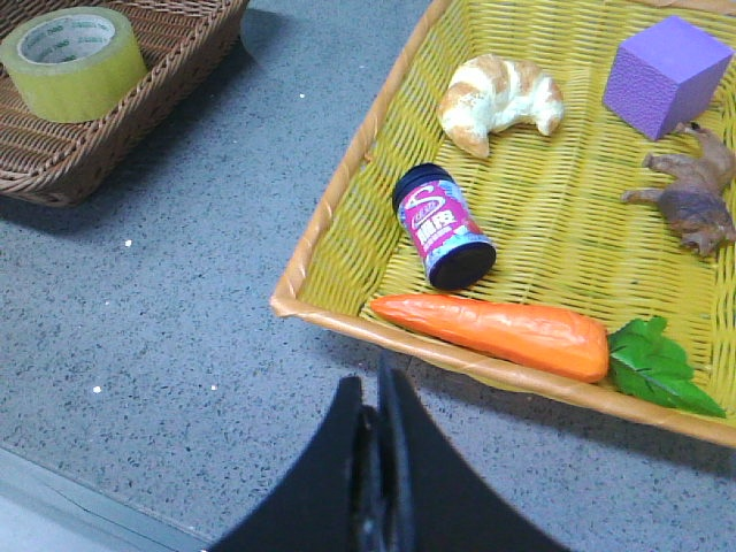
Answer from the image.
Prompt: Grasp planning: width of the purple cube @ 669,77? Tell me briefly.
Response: Something like 8.6cm.

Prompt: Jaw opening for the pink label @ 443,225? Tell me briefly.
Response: Just about 4.2cm.

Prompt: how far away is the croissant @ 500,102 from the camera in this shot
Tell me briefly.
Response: Estimated at 45.2cm.

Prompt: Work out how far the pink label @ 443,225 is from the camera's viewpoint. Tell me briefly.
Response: Depth: 35.8cm.

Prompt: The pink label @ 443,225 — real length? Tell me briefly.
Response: Roughly 8.8cm.

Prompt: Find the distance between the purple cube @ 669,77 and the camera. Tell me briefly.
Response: That's 41.7cm.

